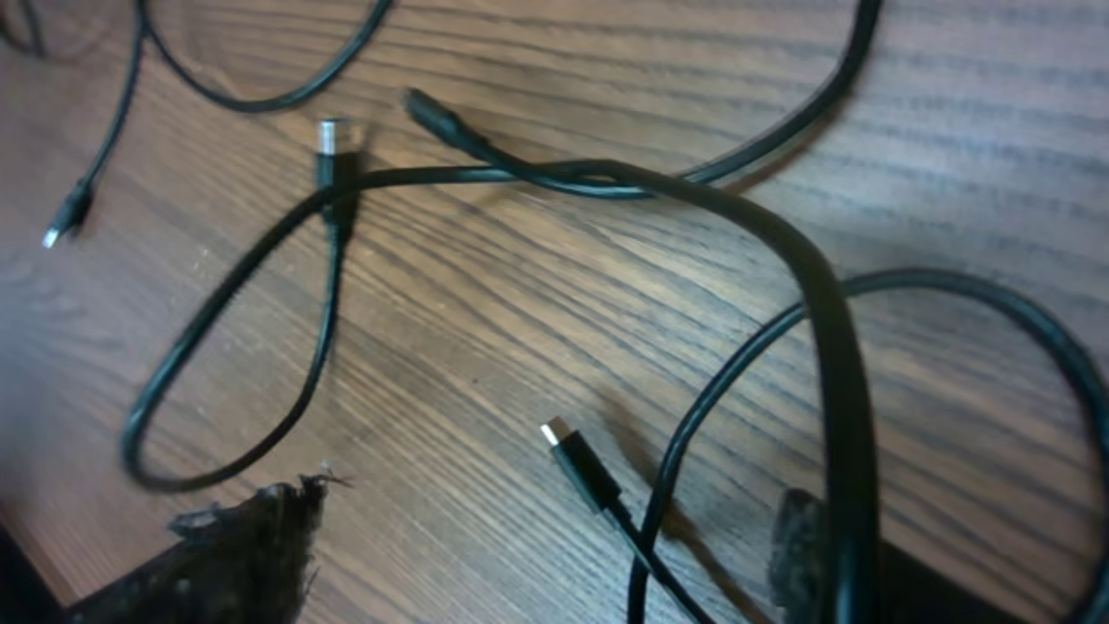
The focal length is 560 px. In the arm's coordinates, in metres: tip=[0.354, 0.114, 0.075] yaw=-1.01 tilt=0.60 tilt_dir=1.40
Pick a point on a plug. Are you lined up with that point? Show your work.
Plug: pixel (564, 442)
Going straight down, the gripper lands at: (673, 416)
Gap right in the picture ≈ -0.028 m
Gap up in the picture ≈ -0.007 m
Picture right, in the arm's axes = (cos(yaw), sin(yaw)) = (cos(-1.01), sin(-1.01)) = (0.532, -0.847)
Picture up, in the arm's axes = (-sin(yaw), cos(yaw)) = (0.847, 0.532)
Move = gap right * picture right + gap up * picture up = -0.028 * (0.532, -0.847) + (-0.007) * (0.847, 0.532) = (-0.021, 0.020) m
New position = tip + move = (0.354, 0.114) + (-0.021, 0.020) = (0.333, 0.134) m
Length of the move = sqrt((-0.021)^2 + 0.020^2) = 0.029 m
Lined up (within 0.02 m)? 0.029 >= 0.02, so no
